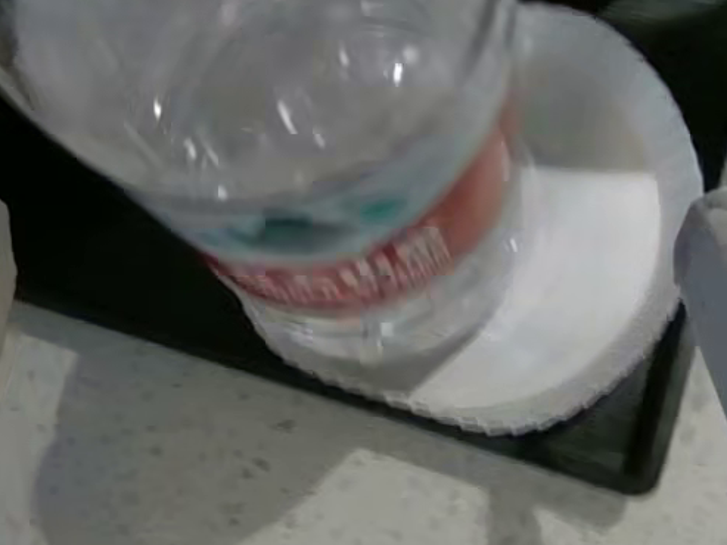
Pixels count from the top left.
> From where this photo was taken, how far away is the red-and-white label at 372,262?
The distance between the camera and the red-and-white label at 372,262 comes out to 5.4in.
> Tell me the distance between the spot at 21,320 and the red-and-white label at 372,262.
Going straight from the spot at 21,320 to the red-and-white label at 372,262 covers 5.6in.
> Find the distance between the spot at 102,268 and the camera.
The depth of the spot at 102,268 is 9.2in.
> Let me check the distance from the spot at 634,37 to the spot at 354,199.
The 3D distance between the spot at 634,37 and the spot at 354,199 comes to 5.4in.
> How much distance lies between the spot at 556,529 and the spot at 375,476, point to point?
The spot at 556,529 and the spot at 375,476 are 1.6in apart.
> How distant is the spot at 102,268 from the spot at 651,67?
distance from the spot at 651,67 to the spot at 102,268 is roughly 5.5in
